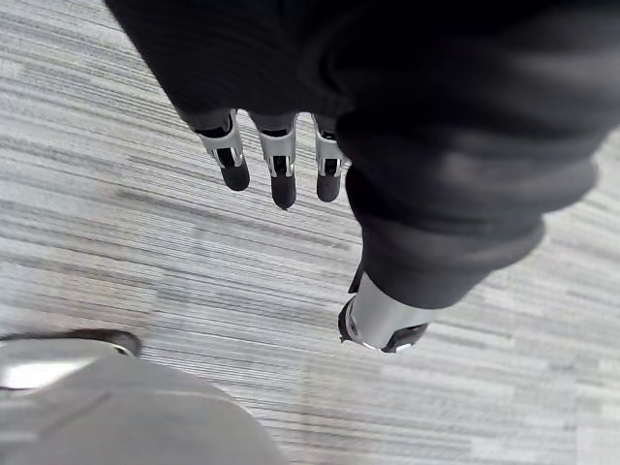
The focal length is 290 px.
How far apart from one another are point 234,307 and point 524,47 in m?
0.467

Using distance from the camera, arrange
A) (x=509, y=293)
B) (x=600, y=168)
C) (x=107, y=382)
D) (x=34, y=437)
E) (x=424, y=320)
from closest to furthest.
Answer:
(x=424, y=320)
(x=34, y=437)
(x=107, y=382)
(x=509, y=293)
(x=600, y=168)

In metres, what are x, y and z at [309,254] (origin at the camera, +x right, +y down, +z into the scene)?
(-0.015, 0.023, 0.506)

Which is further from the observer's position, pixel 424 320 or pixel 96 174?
pixel 96 174

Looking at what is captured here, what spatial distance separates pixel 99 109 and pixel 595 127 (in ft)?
1.913

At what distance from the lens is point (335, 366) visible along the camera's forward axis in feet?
1.594

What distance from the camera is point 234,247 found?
473 mm

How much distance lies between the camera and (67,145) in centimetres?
42.8

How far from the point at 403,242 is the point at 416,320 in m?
0.043

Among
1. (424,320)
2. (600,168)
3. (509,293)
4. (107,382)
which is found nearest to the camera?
(424,320)

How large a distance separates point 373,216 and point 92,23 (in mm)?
648

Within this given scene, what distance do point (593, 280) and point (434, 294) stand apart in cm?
88.7

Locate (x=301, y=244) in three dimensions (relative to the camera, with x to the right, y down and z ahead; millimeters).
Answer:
(-28, 6, 506)

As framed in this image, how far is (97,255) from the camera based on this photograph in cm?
42.0

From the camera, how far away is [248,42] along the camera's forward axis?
56 mm

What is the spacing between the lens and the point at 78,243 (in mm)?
417

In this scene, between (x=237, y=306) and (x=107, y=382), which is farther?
(x=237, y=306)

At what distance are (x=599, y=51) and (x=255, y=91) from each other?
0.065m

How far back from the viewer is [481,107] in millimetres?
45

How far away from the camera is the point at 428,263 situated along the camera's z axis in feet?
0.242

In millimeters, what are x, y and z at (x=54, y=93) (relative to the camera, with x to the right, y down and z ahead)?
(-397, -223, 433)

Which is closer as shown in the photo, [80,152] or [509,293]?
[80,152]

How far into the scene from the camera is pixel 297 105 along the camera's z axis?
7.3cm
